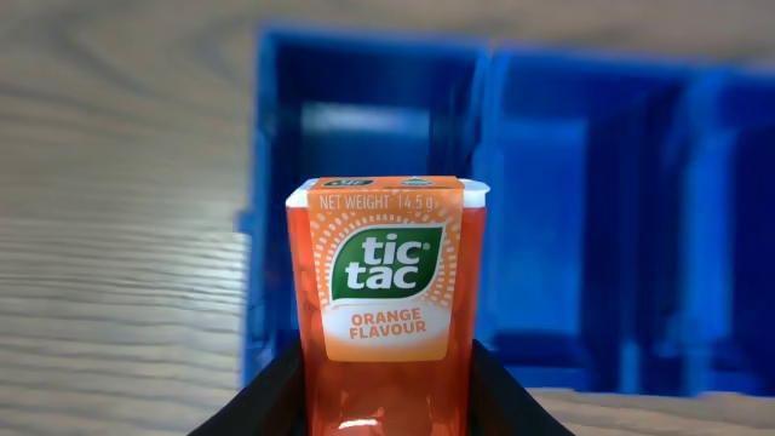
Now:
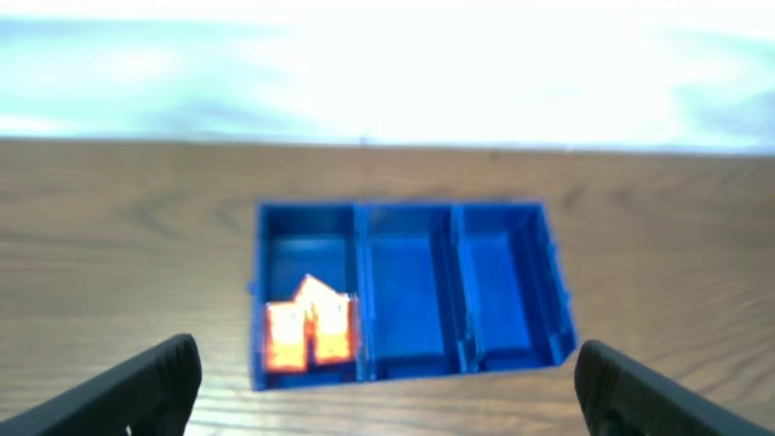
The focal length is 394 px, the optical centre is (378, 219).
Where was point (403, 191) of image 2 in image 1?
[551, 32]
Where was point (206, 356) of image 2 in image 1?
[184, 301]
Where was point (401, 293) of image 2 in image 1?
[520, 229]
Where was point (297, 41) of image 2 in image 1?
out of view
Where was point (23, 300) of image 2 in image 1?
out of view
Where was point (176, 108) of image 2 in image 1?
out of view
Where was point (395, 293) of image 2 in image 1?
[510, 228]
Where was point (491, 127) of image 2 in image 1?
out of view
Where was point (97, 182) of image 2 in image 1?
out of view
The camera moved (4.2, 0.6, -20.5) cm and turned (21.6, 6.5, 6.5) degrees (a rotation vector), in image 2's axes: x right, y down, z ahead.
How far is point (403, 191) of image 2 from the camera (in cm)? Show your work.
Match in image 1: (551, 32)
Lens distortion: small
With the camera's turn undone = (551, 32) rotated by (-21.6, -6.5, -6.5) degrees = (474, 183)
Parallax in x = 474 - 403 = 71 px
Pixels from centre = 474 - 378 = 96 px
Depth = (focal length * move right - pixels from centre * move ahead) / parallax = (394 * 4.2 - 96 * (-20.5)) / 71 = (1654.8 - (-1968)) / 71 = 3622.8 / 71 = 51.0 cm
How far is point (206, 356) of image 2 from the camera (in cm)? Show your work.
Match in image 1: (184, 301)
Lens distortion: small
With the camera's turn undone = (184, 301) rotated by (-21.6, -6.5, -6.5) degrees = (103, 525)
Parallax in y = 525 - 356 = 169 px
Pixels from centre = 525 - 219 = 306 px
Depth = (focal length * move down - pixels from centre * move ahead) / parallax = (394 * 0.6 - 306 * (-20.5)) / 169 = (236.4 - (-6273)) / 169 = 6509.4 / 169 = 38.5 cm
